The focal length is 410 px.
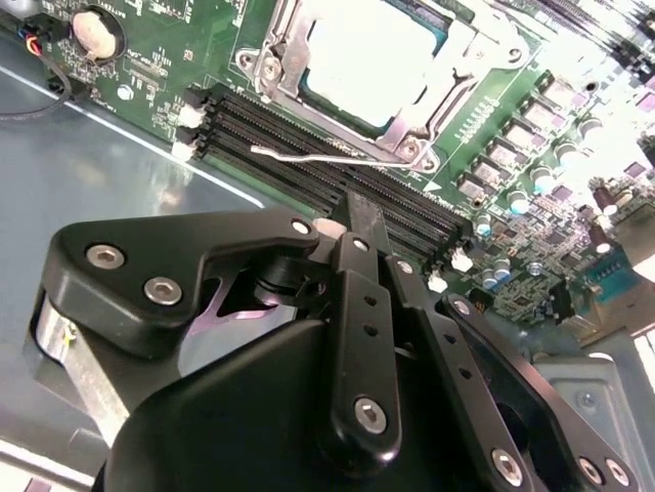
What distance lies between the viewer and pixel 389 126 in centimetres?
17.7

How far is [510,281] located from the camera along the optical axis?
227 mm

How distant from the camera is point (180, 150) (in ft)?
0.647

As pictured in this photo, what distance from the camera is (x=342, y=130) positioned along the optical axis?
0.186 m

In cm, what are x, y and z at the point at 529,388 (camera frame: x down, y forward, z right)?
(3.6, 9.9, 5.0)

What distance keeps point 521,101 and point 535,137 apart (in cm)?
1.7

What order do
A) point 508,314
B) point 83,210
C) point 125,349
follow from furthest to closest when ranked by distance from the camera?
point 508,314, point 83,210, point 125,349

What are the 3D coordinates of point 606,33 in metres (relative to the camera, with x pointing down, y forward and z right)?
(-0.074, 0.141, 0.099)

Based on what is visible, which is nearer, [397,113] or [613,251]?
[397,113]

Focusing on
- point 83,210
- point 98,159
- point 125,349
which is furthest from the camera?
point 98,159

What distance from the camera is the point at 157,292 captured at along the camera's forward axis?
0.238 ft

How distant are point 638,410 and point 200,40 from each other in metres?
0.244

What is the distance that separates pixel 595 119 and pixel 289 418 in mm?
168

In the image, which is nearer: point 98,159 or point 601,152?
point 601,152

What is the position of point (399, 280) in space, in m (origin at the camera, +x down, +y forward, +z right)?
(0.011, 0.119, 0.022)

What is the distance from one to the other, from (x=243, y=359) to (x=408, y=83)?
13.3 centimetres

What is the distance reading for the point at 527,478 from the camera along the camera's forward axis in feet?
0.219

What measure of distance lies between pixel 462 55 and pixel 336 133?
0.205 feet

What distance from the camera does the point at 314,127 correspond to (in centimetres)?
19.1

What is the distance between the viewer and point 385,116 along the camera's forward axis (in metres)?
0.173

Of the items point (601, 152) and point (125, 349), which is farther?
point (601, 152)

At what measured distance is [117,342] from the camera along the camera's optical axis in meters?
0.070

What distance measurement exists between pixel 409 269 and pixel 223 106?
12.0 cm
